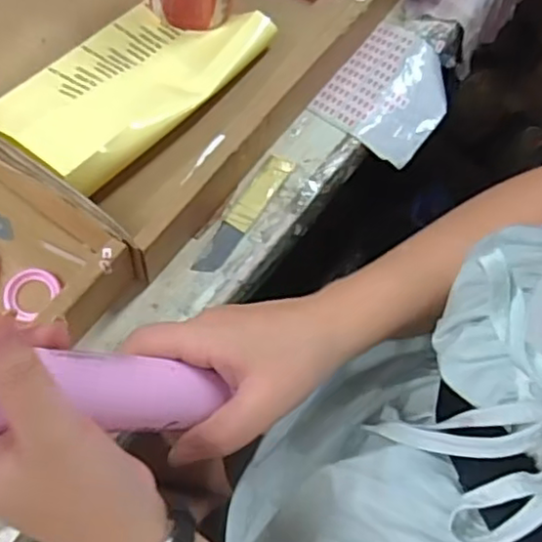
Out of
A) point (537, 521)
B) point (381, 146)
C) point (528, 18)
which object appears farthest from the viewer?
point (528, 18)

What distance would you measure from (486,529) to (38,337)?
0.200m

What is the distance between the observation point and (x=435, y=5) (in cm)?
55.7

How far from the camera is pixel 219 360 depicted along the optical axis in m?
0.336

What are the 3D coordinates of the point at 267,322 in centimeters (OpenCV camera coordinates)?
(-0.3, 2.7, 35.2)

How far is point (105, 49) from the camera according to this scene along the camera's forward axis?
49.2 centimetres

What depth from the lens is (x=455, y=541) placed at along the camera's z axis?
270mm

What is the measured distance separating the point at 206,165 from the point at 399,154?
16.9 centimetres

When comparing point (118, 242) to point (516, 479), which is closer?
point (516, 479)

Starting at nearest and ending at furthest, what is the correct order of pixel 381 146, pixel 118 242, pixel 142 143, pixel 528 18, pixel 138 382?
pixel 138 382, pixel 118 242, pixel 142 143, pixel 381 146, pixel 528 18

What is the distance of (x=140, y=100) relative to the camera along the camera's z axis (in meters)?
0.464

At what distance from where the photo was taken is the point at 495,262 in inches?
9.55

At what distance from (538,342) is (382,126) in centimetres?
27.0

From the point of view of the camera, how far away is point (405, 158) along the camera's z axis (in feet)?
1.685

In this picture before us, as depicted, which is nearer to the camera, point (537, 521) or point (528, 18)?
point (537, 521)

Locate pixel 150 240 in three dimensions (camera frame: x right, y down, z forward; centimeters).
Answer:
(-7.4, -1.9, 39.8)

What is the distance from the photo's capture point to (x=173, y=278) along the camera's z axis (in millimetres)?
447

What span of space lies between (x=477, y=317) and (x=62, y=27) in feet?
1.310

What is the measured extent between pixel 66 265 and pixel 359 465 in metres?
0.234

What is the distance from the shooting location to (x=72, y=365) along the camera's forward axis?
0.286m

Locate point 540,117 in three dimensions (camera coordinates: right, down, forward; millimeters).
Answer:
(376, -217, 974)

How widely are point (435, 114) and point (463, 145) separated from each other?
538mm

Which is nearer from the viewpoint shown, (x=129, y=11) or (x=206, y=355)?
(x=206, y=355)
